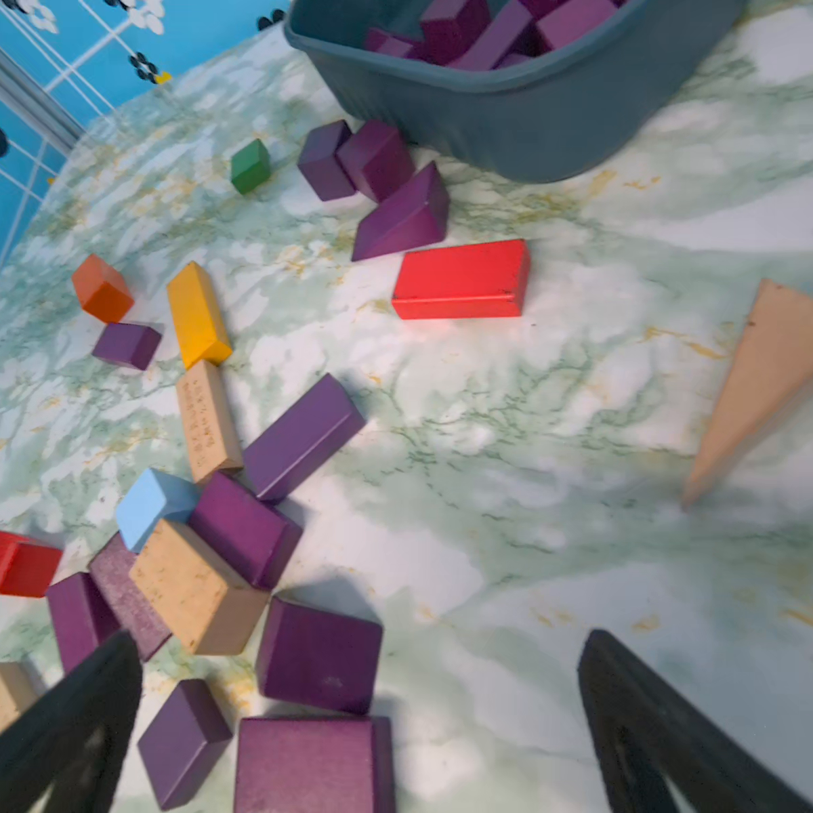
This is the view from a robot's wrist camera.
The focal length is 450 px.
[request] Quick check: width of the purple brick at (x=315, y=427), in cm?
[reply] 3.1
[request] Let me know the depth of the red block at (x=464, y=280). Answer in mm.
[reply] 205
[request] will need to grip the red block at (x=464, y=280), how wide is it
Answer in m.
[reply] 0.032
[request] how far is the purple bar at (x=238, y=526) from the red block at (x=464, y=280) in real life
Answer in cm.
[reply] 14.7
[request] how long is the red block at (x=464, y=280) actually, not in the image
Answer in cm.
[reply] 6.0
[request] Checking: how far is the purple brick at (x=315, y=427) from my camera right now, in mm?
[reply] 213
